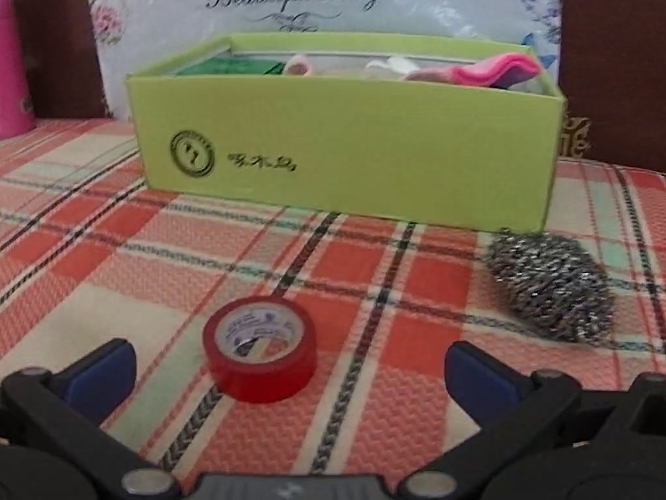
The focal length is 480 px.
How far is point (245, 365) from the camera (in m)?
0.18
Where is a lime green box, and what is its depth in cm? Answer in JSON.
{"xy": [343, 142], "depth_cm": 27.9}
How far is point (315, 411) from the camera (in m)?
0.18
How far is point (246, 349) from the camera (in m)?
0.19
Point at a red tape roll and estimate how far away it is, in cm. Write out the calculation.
Location: (259, 342)
Edge pixels: (206, 353), (316, 346)
Size in the image = √((316 - 206)² + (353 - 346)²) = 110 px
Real size ≈ 4.3 cm
Distance from the camera = focal length × real size / size in the image = 480 × 4.3 / 110 = 18.8 cm
